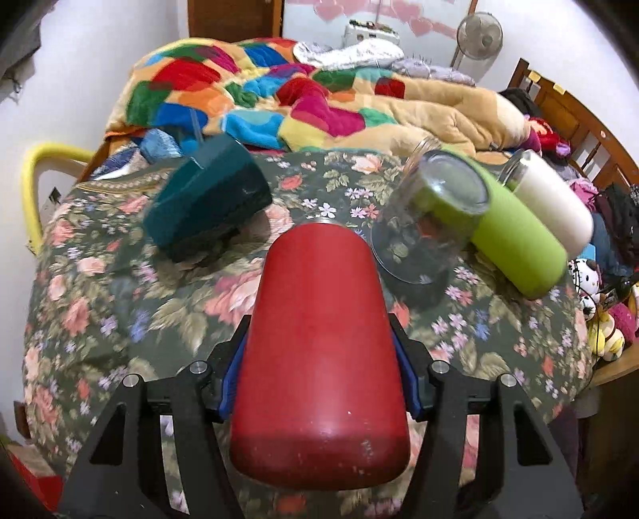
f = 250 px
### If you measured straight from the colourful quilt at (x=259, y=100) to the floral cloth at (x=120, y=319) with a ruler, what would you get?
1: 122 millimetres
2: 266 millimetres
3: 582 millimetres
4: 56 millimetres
3: 582 millimetres

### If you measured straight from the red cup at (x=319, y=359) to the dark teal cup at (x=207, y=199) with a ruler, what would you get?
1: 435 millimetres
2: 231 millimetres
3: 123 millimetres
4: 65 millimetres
3: 123 millimetres

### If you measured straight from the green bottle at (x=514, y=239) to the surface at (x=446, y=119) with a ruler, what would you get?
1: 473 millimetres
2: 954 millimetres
1: 473 millimetres

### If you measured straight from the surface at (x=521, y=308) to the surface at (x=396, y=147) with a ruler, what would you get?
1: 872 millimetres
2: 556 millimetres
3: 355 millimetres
3: 355 millimetres

